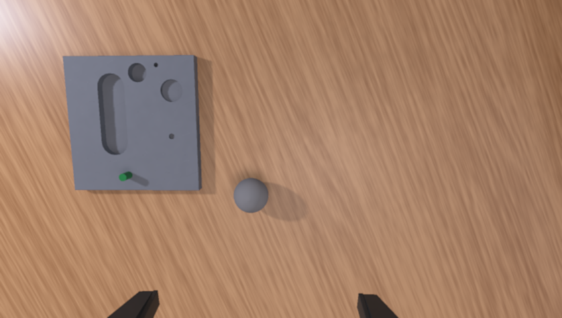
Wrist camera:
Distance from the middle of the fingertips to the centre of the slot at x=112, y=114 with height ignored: 20 centimetres
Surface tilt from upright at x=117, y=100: 90 deg
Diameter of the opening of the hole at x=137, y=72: 2 centimetres
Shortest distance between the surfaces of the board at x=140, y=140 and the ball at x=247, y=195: 4 centimetres
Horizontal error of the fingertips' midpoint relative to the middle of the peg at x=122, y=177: 17 centimetres
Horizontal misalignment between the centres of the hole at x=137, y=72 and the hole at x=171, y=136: 8 centimetres
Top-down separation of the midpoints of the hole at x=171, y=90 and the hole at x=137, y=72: 4 centimetres
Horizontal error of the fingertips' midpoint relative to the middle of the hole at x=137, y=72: 20 centimetres
